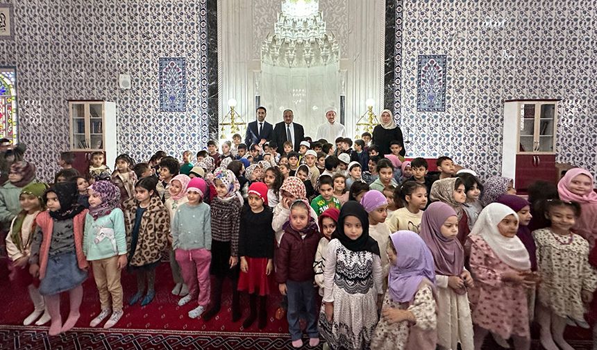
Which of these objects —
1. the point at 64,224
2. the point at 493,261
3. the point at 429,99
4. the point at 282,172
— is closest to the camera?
the point at 493,261

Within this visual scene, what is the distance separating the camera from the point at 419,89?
9391 mm

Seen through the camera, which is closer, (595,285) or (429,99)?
(595,285)

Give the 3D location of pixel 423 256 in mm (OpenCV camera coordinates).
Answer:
(738, 480, 2482)

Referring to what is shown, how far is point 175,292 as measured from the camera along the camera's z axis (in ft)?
13.1

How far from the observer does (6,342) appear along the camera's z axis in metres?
3.17

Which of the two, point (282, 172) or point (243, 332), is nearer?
point (243, 332)

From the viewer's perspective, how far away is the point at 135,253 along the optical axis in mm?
3662

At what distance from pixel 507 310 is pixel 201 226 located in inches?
92.8

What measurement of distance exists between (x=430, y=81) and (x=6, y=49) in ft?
31.3

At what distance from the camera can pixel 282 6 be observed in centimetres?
964

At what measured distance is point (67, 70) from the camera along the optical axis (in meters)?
9.62

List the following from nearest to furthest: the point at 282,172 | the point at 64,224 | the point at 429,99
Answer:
the point at 64,224 → the point at 282,172 → the point at 429,99

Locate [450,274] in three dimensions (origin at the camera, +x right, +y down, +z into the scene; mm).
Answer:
(954, 626, 2650)

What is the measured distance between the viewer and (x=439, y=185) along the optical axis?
3.62 m

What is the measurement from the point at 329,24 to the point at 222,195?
729cm

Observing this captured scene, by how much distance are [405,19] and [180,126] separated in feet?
18.4

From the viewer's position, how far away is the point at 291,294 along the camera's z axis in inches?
121

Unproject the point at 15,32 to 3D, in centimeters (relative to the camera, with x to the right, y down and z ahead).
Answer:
(-631, -318, 940)

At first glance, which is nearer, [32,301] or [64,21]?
[32,301]

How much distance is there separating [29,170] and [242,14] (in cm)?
659

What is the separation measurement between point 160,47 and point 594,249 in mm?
8998

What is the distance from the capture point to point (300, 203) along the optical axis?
9.76 ft
